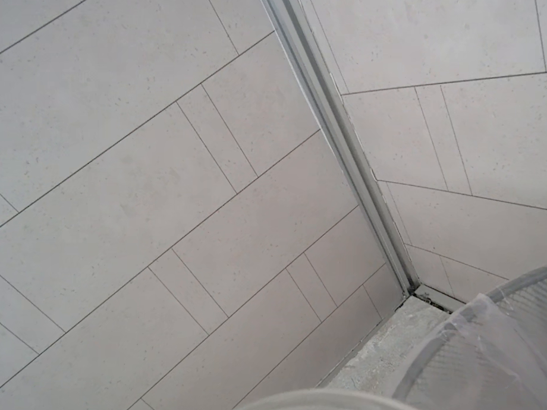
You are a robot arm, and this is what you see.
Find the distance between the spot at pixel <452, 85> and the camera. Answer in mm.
It's 392 millimetres away.
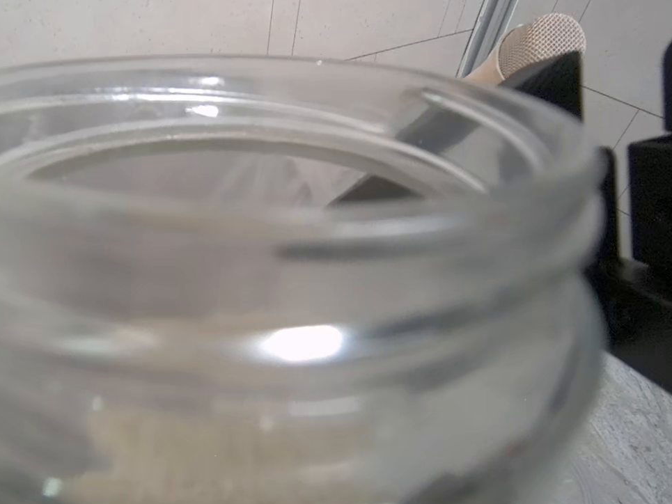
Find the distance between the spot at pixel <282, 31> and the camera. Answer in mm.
It's 516 millimetres away.
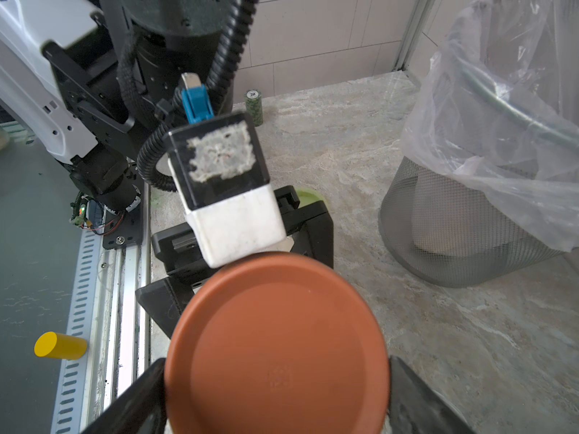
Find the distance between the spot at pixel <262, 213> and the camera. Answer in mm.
It's 85 millimetres away.
